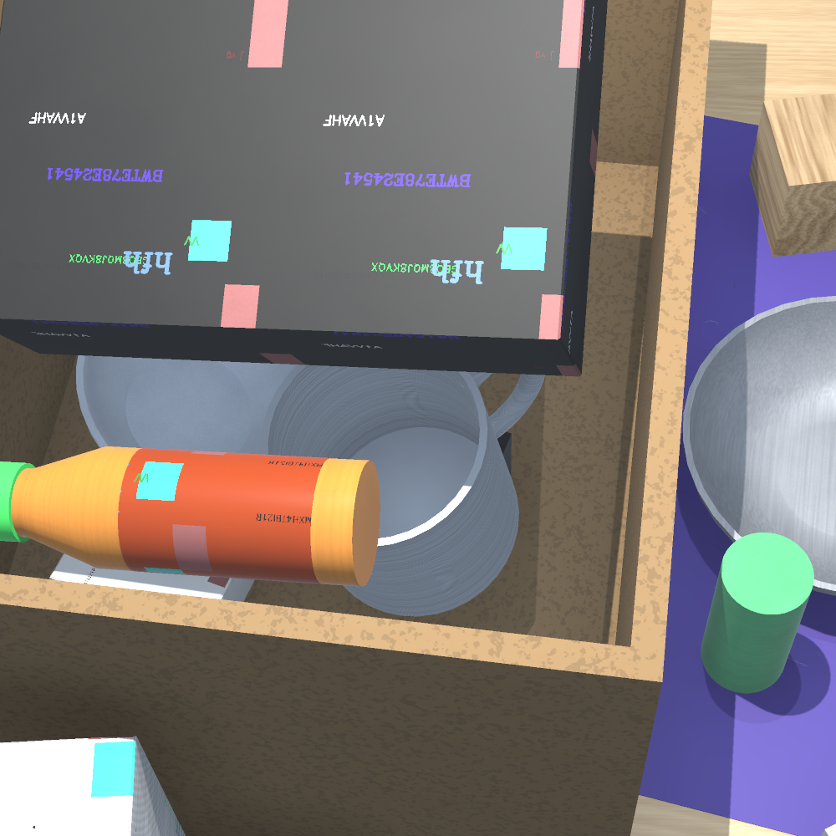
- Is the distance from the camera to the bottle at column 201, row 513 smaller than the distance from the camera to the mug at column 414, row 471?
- yep
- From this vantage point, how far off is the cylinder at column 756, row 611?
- approx. 658 millimetres
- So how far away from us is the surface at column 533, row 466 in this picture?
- approx. 786 millimetres
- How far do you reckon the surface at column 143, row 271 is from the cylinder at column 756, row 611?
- approx. 274 millimetres
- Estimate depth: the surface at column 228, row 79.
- approx. 592 millimetres
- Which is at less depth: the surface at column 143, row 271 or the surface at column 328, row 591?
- the surface at column 143, row 271
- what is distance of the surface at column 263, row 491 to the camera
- approx. 589 millimetres
